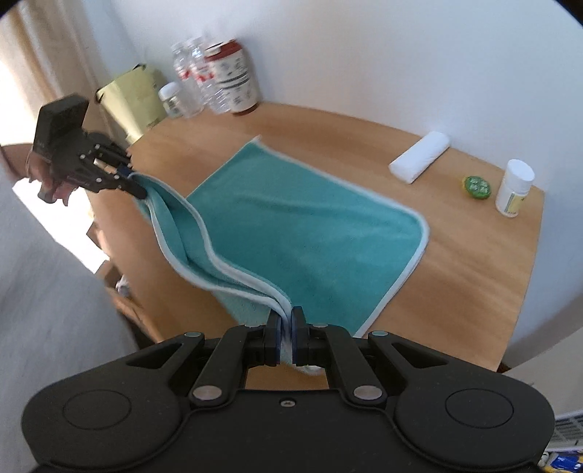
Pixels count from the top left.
Q1. Estimate the real-world distance between pixel x=301, y=249 and pixel x=210, y=38. (Unit: millimeters)
A1. 595

Q2. What's the difference between how far the teal towel at x=291, y=222 is and how far the wooden table at x=455, y=262 is from the camera (millimeters)?
A2. 81

Q3. What's the distance from my viewpoint to pixel x=469, y=308 (millimeters)?
A3. 236

Q4. What distance separates pixel x=140, y=224 from the camera (millimeters)?
A4. 460

Q5. Give me the direct distance from the teal towel at x=291, y=222 to the wooden table at x=455, y=262. (Unit: millimeters)
A5. 213

